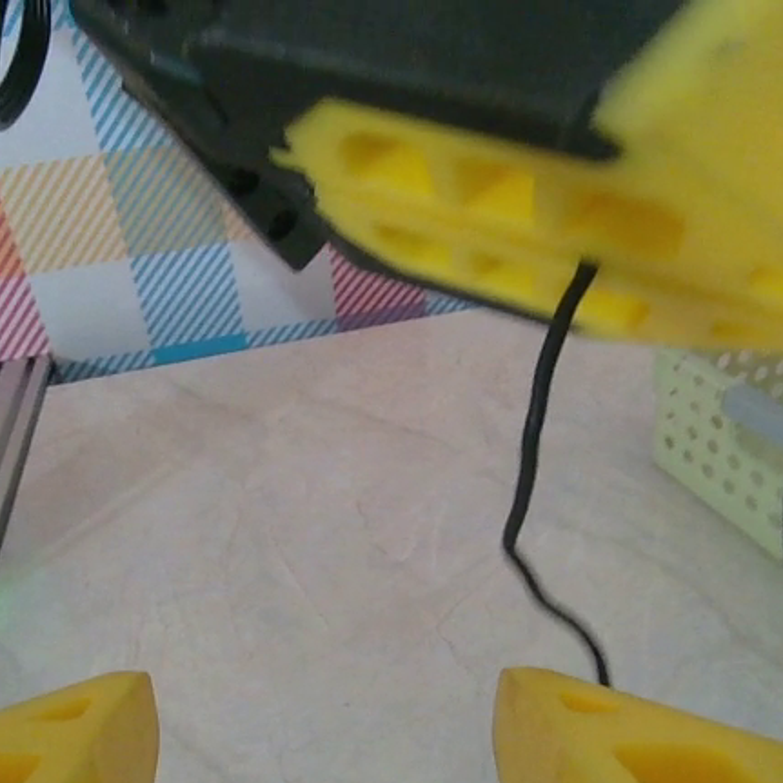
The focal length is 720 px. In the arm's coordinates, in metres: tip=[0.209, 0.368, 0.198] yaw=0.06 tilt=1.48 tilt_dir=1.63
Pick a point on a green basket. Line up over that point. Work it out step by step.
Green basket: pixel (734, 413)
Going straight down, the gripper lands: below the picture
Offset right in the picture: about 0.181 m
Offset up in the picture: about 0.219 m
Picture right, in the arm's axes = (cos(yaw), sin(yaw)) = (cos(0.06), sin(0.06)) = (0.998, 0.060)
Picture up, in the arm's axes = (-sin(yaw), cos(yaw)) = (-0.060, 0.998)
Move = offset right * picture right + offset up * picture up = 0.181 * (0.998, 0.060) + 0.219 * (-0.060, 0.998) = (0.167, 0.229) m
Goal = tip + move = (0.209, 0.368) + (0.167, 0.229) = (0.376, 0.597) m
Length of the move = sqrt(0.167^2 + 0.229^2) = 0.283 m
Lined up before moving (within 0.02 m)? 0.283 >= 0.02, so no
